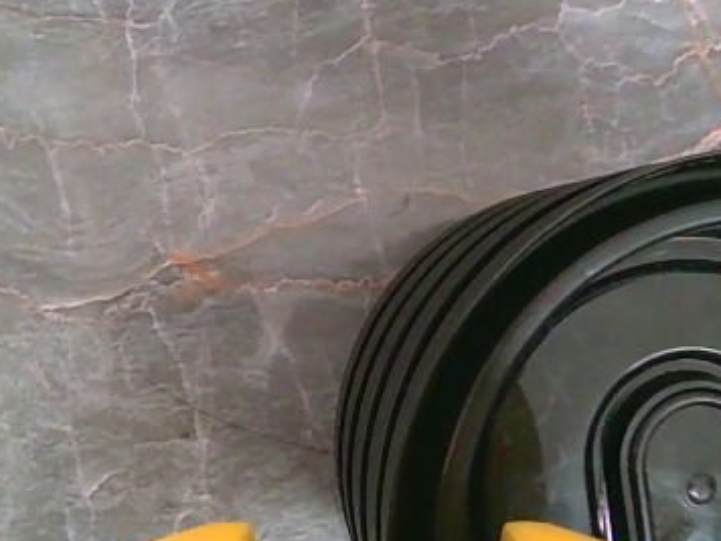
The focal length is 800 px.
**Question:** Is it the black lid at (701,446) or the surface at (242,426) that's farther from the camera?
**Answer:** The surface at (242,426).

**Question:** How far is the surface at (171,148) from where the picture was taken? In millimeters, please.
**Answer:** 148 mm.

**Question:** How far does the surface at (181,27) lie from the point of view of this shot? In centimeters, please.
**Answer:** 15.0 cm.

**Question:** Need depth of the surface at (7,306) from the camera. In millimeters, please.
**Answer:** 141 mm.

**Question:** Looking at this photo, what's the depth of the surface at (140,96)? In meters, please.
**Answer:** 0.147 m.

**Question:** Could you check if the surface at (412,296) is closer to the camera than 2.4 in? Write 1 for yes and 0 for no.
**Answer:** 0

